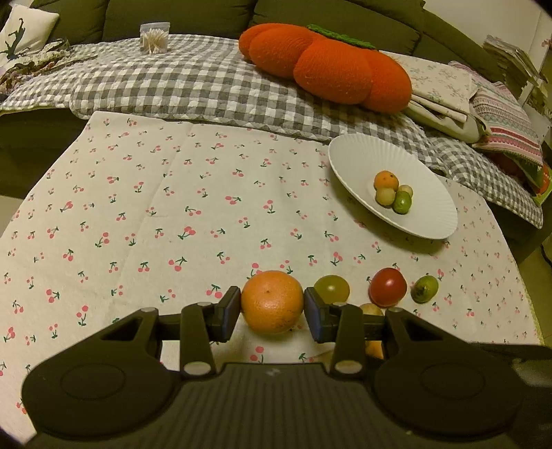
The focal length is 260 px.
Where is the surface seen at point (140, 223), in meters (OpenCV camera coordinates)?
(-0.134, -0.009, 0.236)

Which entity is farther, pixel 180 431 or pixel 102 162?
pixel 102 162

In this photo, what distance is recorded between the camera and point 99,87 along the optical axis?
32.1cm

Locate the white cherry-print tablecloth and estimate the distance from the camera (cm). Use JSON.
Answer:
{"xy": [172, 207], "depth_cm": 25.8}

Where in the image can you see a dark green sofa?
[172, 13]

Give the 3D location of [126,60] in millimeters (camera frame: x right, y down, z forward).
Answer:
(-291, -341, 364)

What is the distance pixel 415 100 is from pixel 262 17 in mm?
572

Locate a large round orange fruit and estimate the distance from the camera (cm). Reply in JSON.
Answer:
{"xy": [272, 301], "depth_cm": 13.8}

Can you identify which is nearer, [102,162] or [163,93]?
[102,162]

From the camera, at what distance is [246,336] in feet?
0.629

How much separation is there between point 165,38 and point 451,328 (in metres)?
0.743

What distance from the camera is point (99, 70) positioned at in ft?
1.082

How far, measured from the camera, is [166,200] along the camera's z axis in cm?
26.3

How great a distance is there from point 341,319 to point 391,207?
0.290 m

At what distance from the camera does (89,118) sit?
13.21 inches

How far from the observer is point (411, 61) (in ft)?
1.856

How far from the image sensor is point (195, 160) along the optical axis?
12.34 inches

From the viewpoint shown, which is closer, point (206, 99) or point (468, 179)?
point (206, 99)

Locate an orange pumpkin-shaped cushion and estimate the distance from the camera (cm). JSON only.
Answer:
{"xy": [328, 69], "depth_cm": 33.2}

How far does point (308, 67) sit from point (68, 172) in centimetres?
37.8

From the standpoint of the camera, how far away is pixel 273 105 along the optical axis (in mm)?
375
